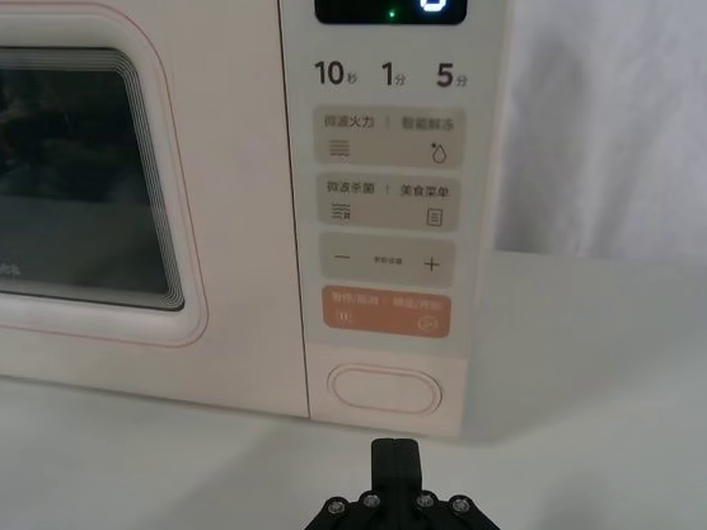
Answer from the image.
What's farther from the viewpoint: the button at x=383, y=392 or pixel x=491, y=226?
I think pixel x=491, y=226.
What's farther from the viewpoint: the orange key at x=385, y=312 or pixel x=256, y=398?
I think pixel x=256, y=398.
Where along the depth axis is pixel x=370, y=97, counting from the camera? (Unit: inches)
7.4 inches.
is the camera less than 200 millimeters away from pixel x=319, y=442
No.
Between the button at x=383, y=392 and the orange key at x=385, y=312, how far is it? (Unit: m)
About 0.048 meters apart.
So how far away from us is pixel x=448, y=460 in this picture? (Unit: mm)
Maybe 261 millimeters.
